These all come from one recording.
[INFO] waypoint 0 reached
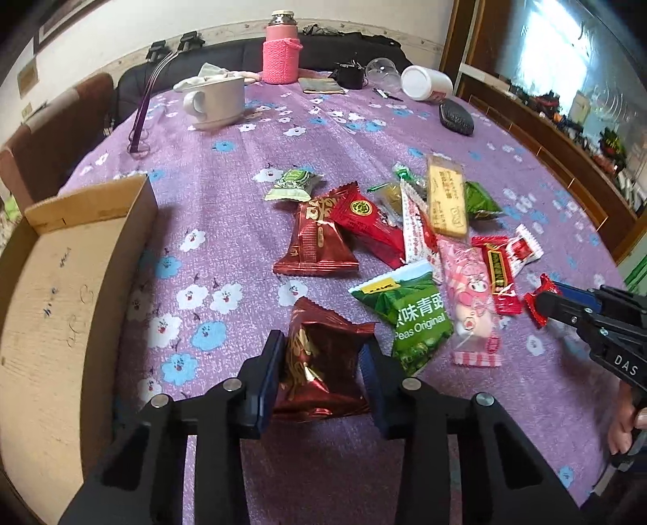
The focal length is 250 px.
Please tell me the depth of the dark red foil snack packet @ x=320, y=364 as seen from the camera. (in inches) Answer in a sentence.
I'd estimate 4.1 in.
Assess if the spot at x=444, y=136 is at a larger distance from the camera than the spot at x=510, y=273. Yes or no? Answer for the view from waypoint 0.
yes
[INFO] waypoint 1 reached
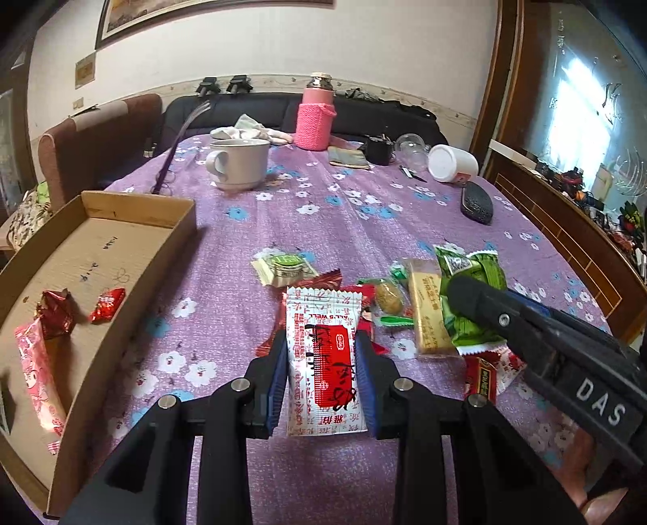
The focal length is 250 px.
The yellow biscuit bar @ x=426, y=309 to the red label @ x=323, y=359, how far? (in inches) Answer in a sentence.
I'd say 4.4 in.
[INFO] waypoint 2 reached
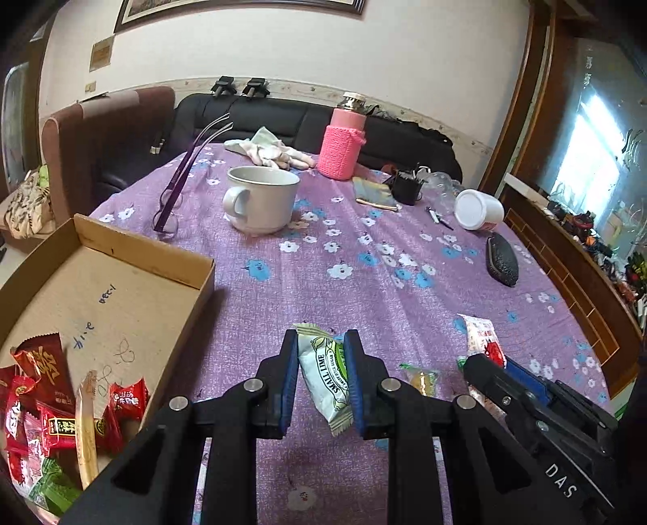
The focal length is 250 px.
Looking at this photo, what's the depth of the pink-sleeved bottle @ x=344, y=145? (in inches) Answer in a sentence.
Its depth is about 17.7 in.
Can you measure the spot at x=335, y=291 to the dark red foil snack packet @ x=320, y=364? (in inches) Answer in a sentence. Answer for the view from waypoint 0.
I'd say 2.2 in.
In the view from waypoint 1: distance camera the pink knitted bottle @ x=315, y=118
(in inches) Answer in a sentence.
The depth is 18.4 in.
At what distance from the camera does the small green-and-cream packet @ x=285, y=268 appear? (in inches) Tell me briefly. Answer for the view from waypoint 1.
Close to 7.6 in.
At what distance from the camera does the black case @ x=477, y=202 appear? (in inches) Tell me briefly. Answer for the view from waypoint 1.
Depth: 14.1 in.
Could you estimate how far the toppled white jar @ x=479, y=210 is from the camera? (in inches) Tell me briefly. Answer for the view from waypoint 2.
Approximately 16.7 in.
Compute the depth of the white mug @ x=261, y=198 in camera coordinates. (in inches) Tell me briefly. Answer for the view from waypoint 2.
Estimated at 9.8 in.
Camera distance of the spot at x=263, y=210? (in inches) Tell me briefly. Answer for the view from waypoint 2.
Roughly 10.2 in from the viewpoint.
